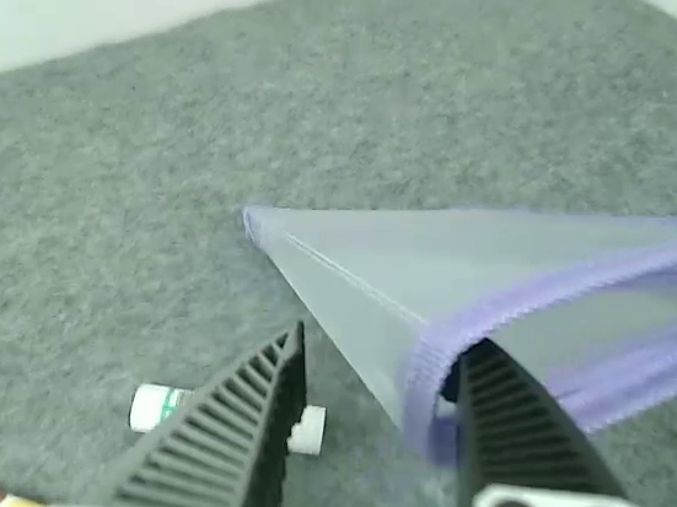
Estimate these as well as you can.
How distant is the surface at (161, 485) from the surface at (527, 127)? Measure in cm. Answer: About 39.0 cm.
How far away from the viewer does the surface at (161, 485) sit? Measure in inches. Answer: About 3.1 in.
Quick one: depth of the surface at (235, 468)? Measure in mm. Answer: About 82 mm.
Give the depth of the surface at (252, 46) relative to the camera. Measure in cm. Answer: About 44.6 cm.
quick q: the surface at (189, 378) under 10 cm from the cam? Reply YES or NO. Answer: NO.
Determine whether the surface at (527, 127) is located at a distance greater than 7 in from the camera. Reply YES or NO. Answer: YES.
